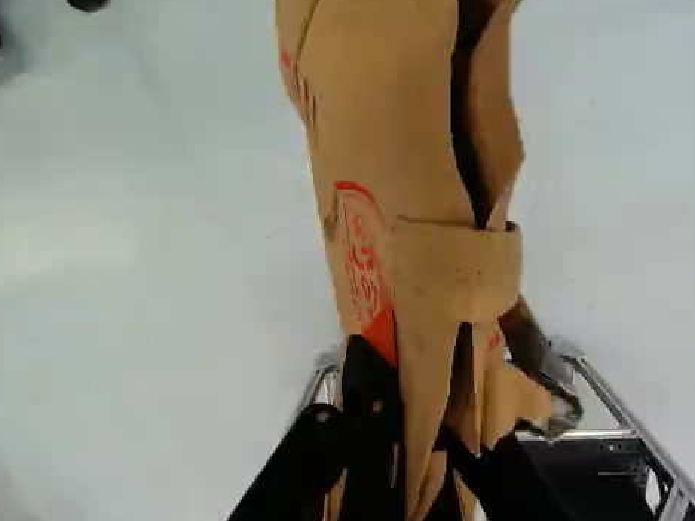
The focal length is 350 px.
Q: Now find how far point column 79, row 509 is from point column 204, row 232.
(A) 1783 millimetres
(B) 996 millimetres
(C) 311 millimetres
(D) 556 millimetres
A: B
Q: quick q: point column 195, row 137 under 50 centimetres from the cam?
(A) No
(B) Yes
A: A
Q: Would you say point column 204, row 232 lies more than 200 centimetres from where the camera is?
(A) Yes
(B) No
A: B
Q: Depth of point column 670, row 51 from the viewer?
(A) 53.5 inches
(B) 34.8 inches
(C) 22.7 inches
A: C
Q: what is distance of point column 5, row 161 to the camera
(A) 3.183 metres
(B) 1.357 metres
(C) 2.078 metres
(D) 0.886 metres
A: D
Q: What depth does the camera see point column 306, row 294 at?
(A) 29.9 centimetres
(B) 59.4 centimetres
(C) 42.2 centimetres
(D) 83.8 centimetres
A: D
